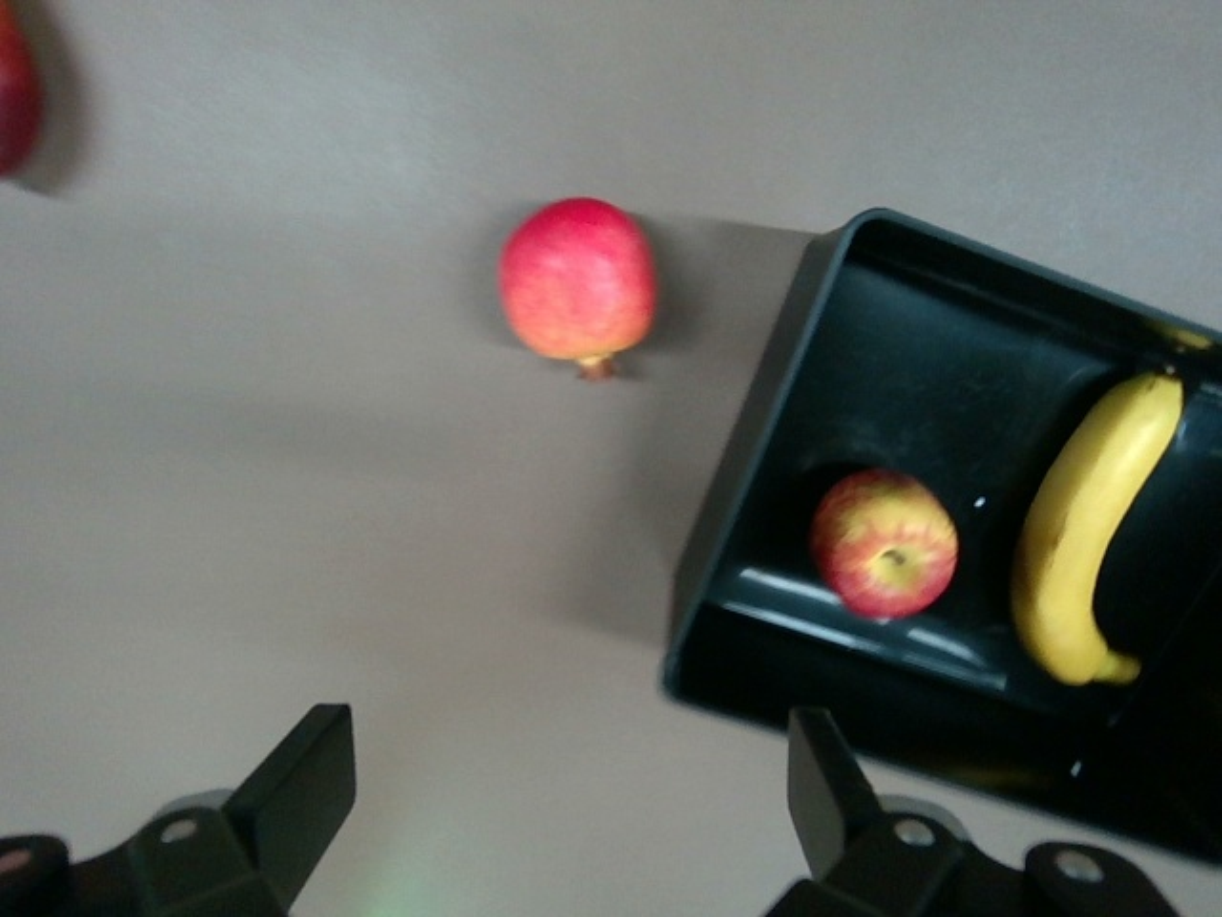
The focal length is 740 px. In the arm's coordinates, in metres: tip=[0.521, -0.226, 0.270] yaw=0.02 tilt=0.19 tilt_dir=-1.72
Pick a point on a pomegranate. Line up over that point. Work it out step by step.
Pomegranate: at (579, 287)
Going straight down, the gripper lands at: (614, 443)
Gap right in the image ≈ -0.011 m
Gap up in the image ≈ 0.091 m
Image right, in the arm's axes = (cos(yaw), sin(yaw)) = (cos(0.02), sin(0.02)) = (1.000, 0.020)
Image up, in the arm's axes = (-sin(yaw), cos(yaw)) = (-0.020, 1.000)
Move = gap right × image right + gap up × image up = -0.011 × (1.000, 0.020) + 0.091 × (-0.020, 1.000) = (-0.013, 0.091) m
Goal = tip + move = (0.521, -0.226) + (-0.013, 0.091) = (0.508, -0.135) m
Distance to move = √((-0.013)² + 0.091²) = 0.092 m
Lined up before moving (within 0.02 m)? 0.092 ≥ 0.02, so no
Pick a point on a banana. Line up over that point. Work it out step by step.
Banana: at (1110, 457)
Going straight down, the gripper lands at: (614, 443)
Gap right in the image ≈ 0.260 m
Gap up in the image ≈ 0.000 m
Image right, in the arm's axes = (cos(yaw), sin(yaw)) = (cos(0.02), sin(0.02)) = (1.000, 0.020)
Image up, in the arm's axes = (-sin(yaw), cos(yaw)) = (-0.020, 1.000)
Move = gap right × image right + gap up × image up = 0.260 × (1.000, 0.020) + 0.000 × (-0.020, 1.000) = (0.260, 0.005) m
Goal = tip + move = (0.521, -0.226) + (0.260, 0.005) = (0.781, -0.221) m
Distance to move = √(0.260² + 0.005²) = 0.260 m
Lined up before moving (within 0.02 m)? 0.260 ≥ 0.02, so no
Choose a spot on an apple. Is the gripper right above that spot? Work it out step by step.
Apple: at (884, 539)
Going straight down, the gripper lands at: (614, 443)
Gap right in the image ≈ 0.136 m
Gap up in the image ≈ -0.034 m
Image right, in the arm's axes = (cos(yaw), sin(yaw)) = (cos(0.02), sin(0.02)) = (1.000, 0.020)
Image up, in the arm's axes = (-sin(yaw), cos(yaw)) = (-0.020, 1.000)
Move = gap right × image right + gap up × image up = 0.136 × (1.000, 0.020) + (-0.034) × (-0.020, 1.000) = (0.137, -0.031) m
Goal = tip + move = (0.521, -0.226) + (0.137, -0.031) = (0.658, -0.257) m
Distance to move = √(0.137² + (-0.031)²) = 0.140 m
Lined up (within 0.02 m)? 0.140 ≥ 0.02, so no
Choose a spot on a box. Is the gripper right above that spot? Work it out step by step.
Box: at (927, 354)
Going straight down, the gripper lands at: (614, 443)
Gap right in the image ≈ 0.173 m
Gap up in the image ≈ 0.050 m
Image right, in the arm's axes = (cos(yaw), sin(yaw)) = (cos(0.02), sin(0.02)) = (1.000, 0.020)
Image up, in the arm's axes = (-sin(yaw), cos(yaw)) = (-0.020, 1.000)
Move = gap right × image right + gap up × image up = 0.173 × (1.000, 0.020) + 0.050 × (-0.020, 1.000) = (0.172, 0.053) m
Goal = tip + move = (0.521, -0.226) + (0.172, 0.053) = (0.693, -0.173) m
Distance to move = √(0.172² + 0.053²) = 0.180 m
Lined up (within 0.02 m)? 0.180 ≥ 0.02, so no
